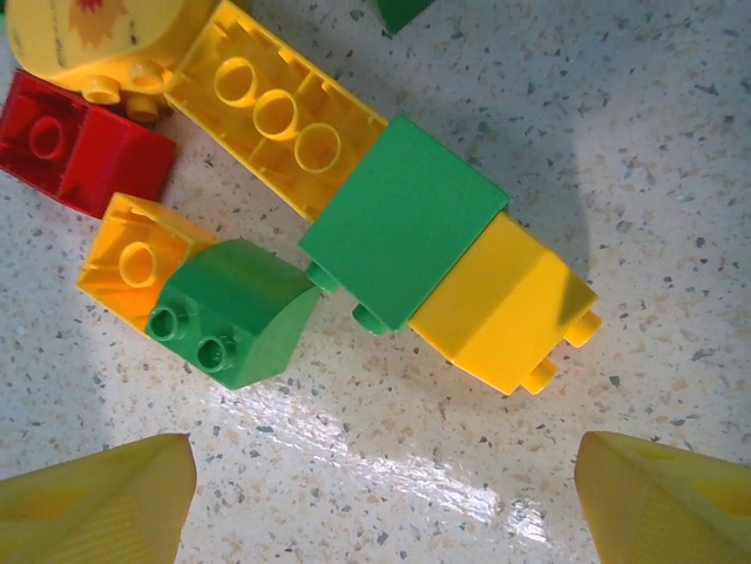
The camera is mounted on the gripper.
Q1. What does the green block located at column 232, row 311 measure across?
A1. I'd say 0.04 m.

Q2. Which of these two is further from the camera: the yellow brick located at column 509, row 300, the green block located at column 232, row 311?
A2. the green block

